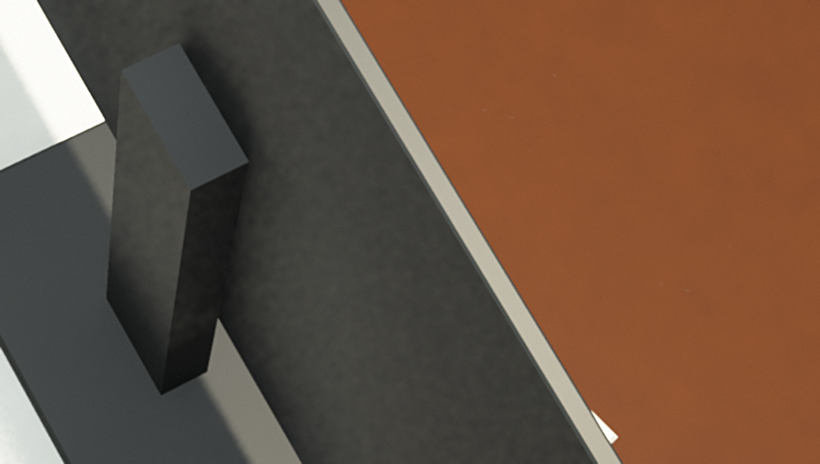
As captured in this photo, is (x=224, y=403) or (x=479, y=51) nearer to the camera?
(x=224, y=403)

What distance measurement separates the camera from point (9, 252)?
47.74 inches

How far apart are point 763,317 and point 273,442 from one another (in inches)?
44.39

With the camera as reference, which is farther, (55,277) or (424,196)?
(55,277)

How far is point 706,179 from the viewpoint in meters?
2.298

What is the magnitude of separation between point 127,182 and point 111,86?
0.280 ft

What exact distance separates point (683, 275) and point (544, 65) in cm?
23.2

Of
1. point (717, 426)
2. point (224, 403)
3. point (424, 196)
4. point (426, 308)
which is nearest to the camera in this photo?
point (424, 196)

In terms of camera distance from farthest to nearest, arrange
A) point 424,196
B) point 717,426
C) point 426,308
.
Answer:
point 717,426 > point 426,308 > point 424,196

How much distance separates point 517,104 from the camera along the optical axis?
229.9cm

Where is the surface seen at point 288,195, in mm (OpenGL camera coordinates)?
(-45, 13, -931)

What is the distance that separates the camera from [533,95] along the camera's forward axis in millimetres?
2304

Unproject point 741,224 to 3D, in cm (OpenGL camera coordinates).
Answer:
(29.9, 0.7, -228.7)

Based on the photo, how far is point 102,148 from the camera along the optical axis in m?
1.237

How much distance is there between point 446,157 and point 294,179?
4.466ft

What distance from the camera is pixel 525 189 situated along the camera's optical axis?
2.271m

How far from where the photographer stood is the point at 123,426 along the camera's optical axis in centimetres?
119.0

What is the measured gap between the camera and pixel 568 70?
2.318 metres

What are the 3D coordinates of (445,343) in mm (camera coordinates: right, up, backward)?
(12, -37, -838)

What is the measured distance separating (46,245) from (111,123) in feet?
0.310

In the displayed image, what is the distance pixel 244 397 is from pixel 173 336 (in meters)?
0.095

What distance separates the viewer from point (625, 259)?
2260 mm

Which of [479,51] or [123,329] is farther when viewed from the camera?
[479,51]
